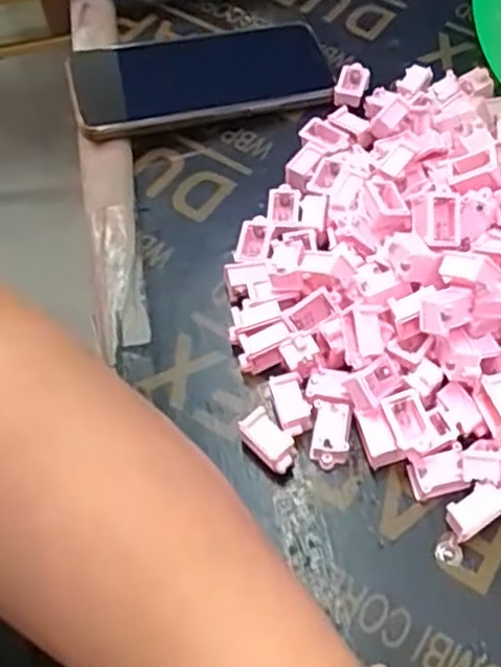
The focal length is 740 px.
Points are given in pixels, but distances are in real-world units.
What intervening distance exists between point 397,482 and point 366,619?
0.062 metres

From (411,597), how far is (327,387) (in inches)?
3.98

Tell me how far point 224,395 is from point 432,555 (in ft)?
0.409

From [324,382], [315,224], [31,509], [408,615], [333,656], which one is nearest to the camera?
[333,656]

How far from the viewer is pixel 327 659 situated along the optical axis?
25.2 cm

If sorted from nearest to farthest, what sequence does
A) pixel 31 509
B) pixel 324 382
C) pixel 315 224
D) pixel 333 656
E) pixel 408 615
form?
pixel 333 656
pixel 31 509
pixel 408 615
pixel 324 382
pixel 315 224

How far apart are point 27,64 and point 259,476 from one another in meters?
1.026

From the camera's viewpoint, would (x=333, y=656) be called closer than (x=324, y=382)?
Yes

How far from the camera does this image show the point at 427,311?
1.084ft

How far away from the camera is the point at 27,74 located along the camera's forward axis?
119.5 centimetres

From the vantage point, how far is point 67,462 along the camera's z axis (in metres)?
0.288

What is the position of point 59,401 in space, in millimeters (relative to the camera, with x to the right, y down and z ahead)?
(-74, 26, 306)

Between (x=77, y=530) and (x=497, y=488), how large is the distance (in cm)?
17.5

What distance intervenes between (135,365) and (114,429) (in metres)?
0.089

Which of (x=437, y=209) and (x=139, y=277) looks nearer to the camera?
(x=437, y=209)

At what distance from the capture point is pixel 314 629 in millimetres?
258

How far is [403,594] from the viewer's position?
319 mm

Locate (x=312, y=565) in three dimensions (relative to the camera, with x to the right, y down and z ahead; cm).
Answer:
(2.8, 10.1, 33.0)

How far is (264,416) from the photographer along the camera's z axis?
0.347 m

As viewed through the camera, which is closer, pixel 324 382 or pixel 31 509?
pixel 31 509

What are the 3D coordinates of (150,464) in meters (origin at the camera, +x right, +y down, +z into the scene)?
(-0.037, 0.050, 0.296)

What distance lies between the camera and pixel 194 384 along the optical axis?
0.379m

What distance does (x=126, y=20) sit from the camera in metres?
0.516
